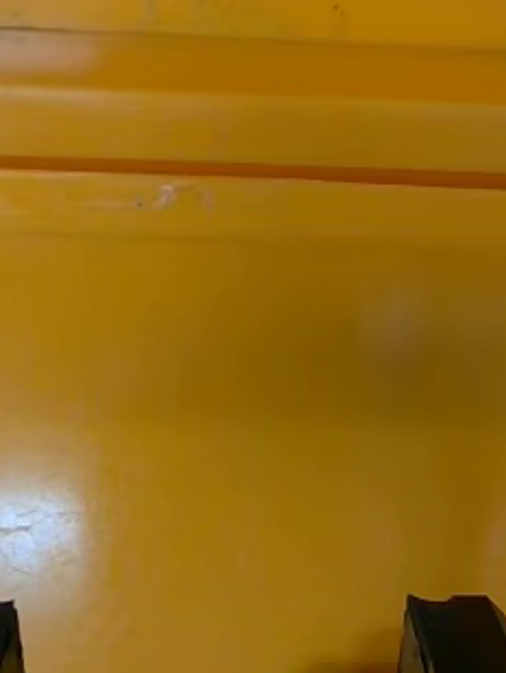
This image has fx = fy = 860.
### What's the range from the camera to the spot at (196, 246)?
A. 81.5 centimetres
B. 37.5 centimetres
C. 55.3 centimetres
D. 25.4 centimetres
D

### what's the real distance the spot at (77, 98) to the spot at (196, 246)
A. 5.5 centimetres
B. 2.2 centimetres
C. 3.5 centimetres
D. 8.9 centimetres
D

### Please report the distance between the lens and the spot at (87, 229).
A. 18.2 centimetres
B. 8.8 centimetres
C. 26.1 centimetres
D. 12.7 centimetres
A

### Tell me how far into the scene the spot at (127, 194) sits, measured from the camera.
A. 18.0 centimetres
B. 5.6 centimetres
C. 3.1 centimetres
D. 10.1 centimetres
A

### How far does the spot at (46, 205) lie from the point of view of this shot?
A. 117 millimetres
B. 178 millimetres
B

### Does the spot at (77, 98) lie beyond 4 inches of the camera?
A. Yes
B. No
A

